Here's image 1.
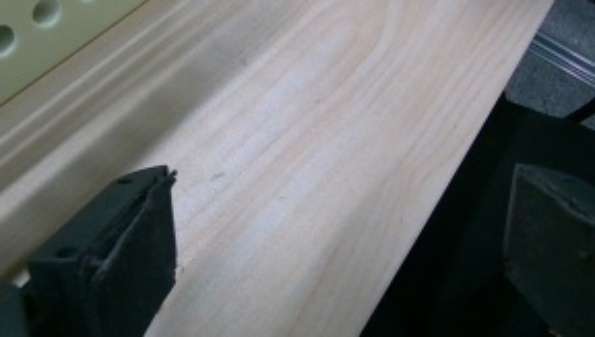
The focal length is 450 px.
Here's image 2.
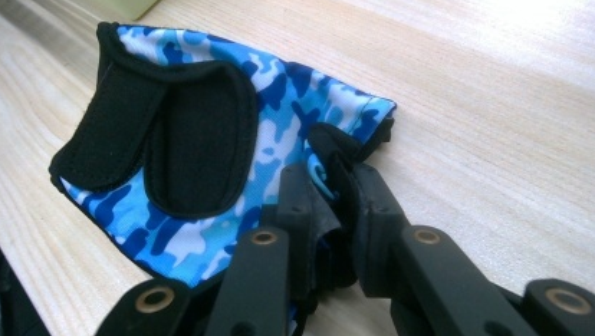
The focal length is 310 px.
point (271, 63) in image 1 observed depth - 15.9 cm
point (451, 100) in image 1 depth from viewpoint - 16.5 cm
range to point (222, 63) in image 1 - 15.6 cm
